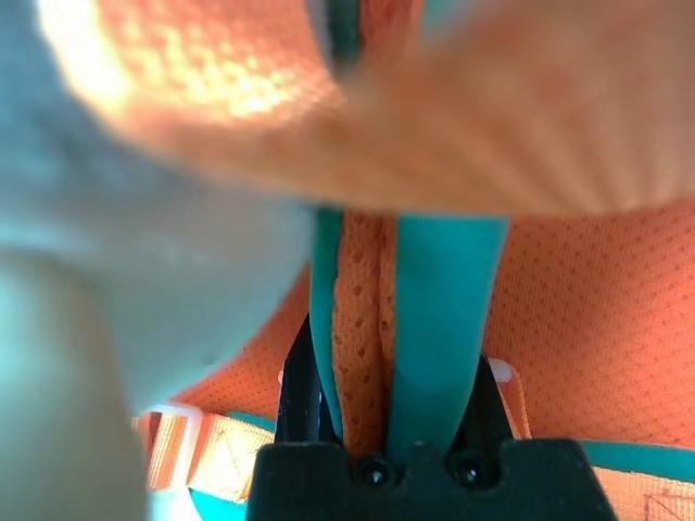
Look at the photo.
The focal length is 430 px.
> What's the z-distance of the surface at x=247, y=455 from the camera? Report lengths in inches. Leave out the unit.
6
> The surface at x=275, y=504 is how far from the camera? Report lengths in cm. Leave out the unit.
6
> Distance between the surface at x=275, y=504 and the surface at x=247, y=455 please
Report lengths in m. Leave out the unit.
0.11
